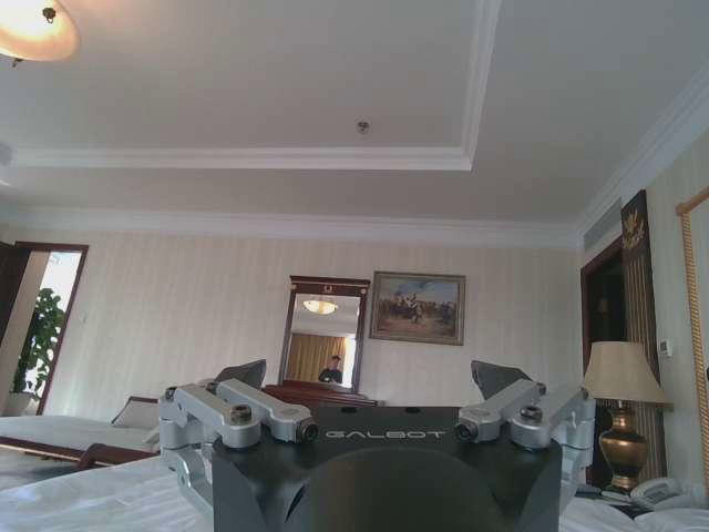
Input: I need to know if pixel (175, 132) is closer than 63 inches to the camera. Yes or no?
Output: No.
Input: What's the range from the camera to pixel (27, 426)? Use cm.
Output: Approximately 343.1 centimetres.
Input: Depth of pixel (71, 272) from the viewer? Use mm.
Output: Approximately 4758 millimetres.
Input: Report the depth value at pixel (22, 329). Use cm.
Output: Approximately 481.9 centimetres.
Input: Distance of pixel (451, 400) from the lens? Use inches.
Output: Approximately 138.1 inches.
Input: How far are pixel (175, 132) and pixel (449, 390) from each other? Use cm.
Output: Approximately 295.3 centimetres.
